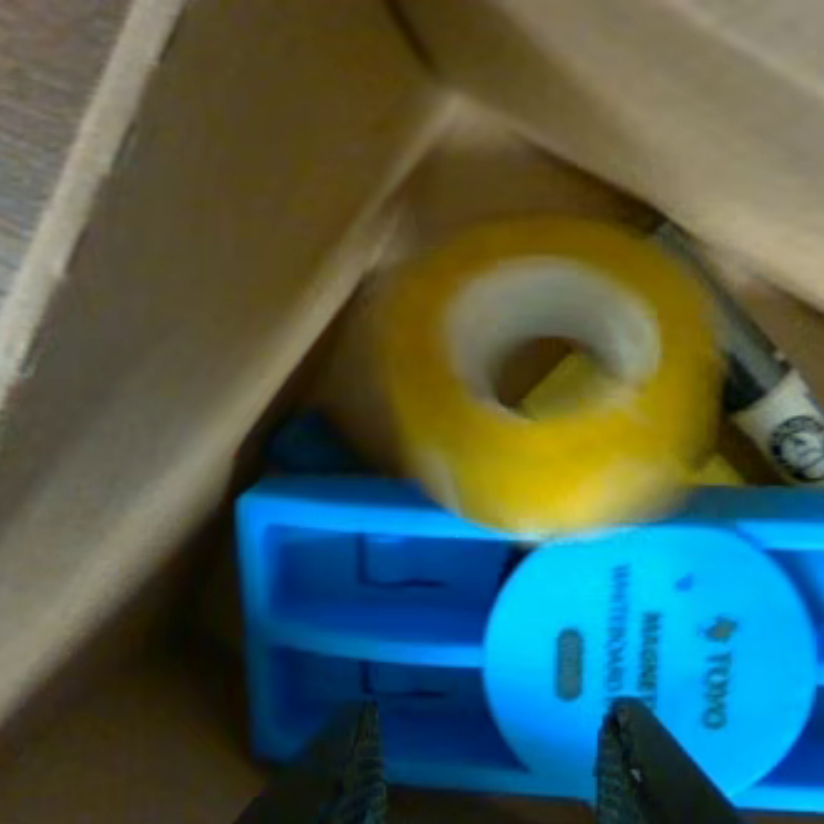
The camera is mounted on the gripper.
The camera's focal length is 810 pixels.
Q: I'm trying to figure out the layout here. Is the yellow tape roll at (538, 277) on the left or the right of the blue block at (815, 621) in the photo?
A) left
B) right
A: A
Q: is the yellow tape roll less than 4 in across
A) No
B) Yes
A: B
